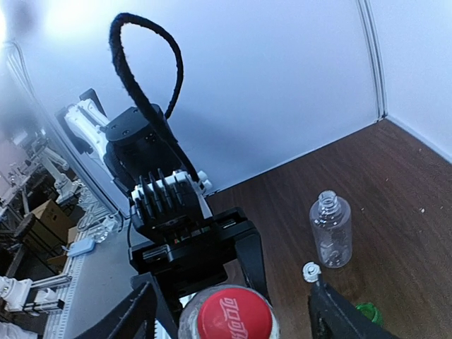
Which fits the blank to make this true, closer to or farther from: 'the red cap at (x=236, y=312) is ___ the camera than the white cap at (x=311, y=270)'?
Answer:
Closer to.
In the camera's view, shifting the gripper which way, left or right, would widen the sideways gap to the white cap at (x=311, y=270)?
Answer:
Left.
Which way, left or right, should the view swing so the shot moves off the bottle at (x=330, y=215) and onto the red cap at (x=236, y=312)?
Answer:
Left.
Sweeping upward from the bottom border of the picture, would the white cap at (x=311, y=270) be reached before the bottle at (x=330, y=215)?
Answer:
Yes.
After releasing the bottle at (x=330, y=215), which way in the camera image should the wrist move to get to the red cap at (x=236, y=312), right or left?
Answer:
Left.
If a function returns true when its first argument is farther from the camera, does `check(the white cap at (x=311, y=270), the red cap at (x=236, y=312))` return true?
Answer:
Yes.
